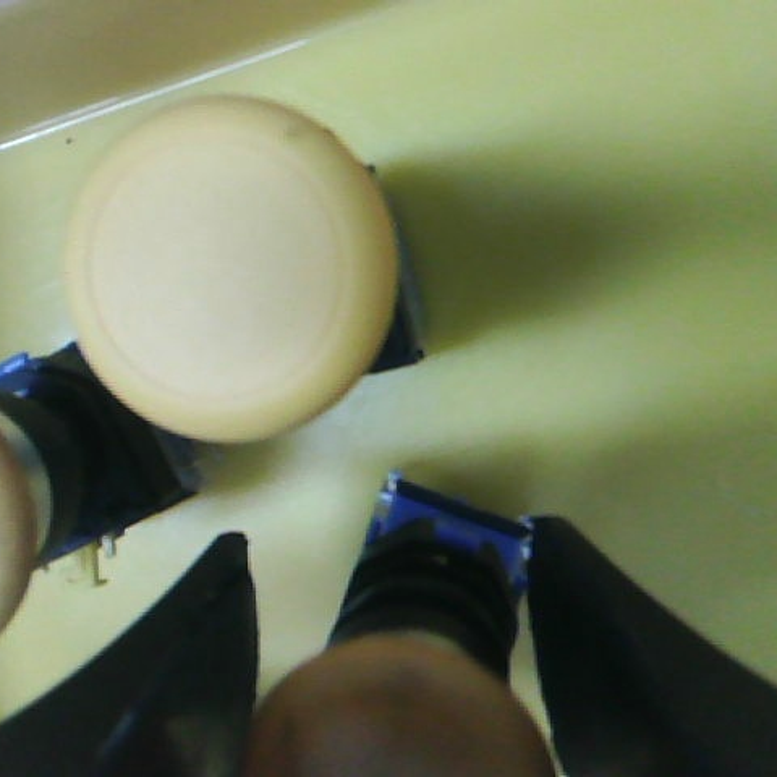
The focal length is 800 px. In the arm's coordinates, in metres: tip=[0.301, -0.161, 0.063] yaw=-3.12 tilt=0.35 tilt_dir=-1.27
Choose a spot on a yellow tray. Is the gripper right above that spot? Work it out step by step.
Yellow tray: pixel (680, 243)
Going straight down, the gripper lands at: (404, 588)
Offset right in the image ≈ 0.052 m
Offset up in the image ≈ 0.055 m
Image right, in the arm's axes = (cos(yaw), sin(yaw)) = (cos(-3.12), sin(-3.12)) = (-1.000, -0.022)
Image up, in the arm's axes = (-sin(yaw), cos(yaw)) = (0.022, -1.000)
Move = offset right · image right + offset up · image up = 0.052 · (-1.000, -0.022) + 0.055 · (0.022, -1.000) = (-0.051, -0.056) m
Goal = tip + move = (0.301, -0.161) + (-0.051, -0.056) = (0.250, -0.217) m
Length of the move = √((-0.051)² + (-0.056)²) = 0.076 m
Lined up (within 0.02 m)? 0.076 ≥ 0.02, so no
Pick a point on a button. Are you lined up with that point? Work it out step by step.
Button: pixel (405, 704)
Going straight down, the gripper lands at: (404, 588)
Offset right in the image ≈ 0.004 m
Offset up in the image ≈ 0.000 m
Image right, in the arm's axes = (cos(yaw), sin(yaw)) = (cos(-3.12), sin(-3.12)) = (-1.000, -0.022)
Image up, in the arm's axes = (-sin(yaw), cos(yaw)) = (0.022, -1.000)
Move = offset right · image right + offset up · image up = 0.004 · (-1.000, -0.022) + 0.000 · (0.022, -1.000) = (-0.004, 0.000) m
Goal = tip + move = (0.301, -0.161) + (-0.004, 0.000) = (0.297, -0.161) m
Length of the move = √((-0.004)² + 0.000²) = 0.004 m
Lined up (within 0.02 m)? 0.004 < 0.02, so yes
